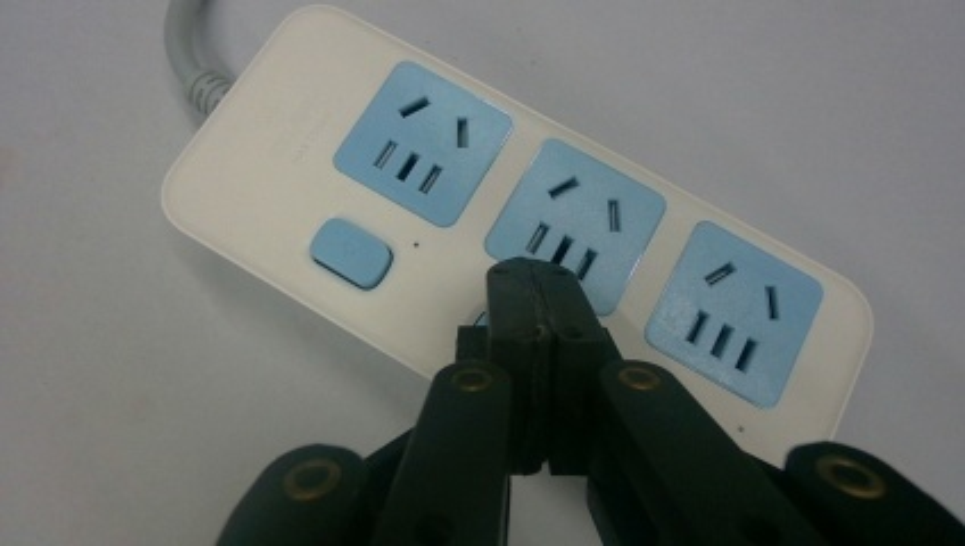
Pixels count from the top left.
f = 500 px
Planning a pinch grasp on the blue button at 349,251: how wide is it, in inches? about 0.5 inches
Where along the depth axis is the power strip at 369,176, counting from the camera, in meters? about 0.119 meters
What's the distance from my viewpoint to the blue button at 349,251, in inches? about 4.5 inches
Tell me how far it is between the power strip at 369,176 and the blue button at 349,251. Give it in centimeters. about 1.9 centimeters
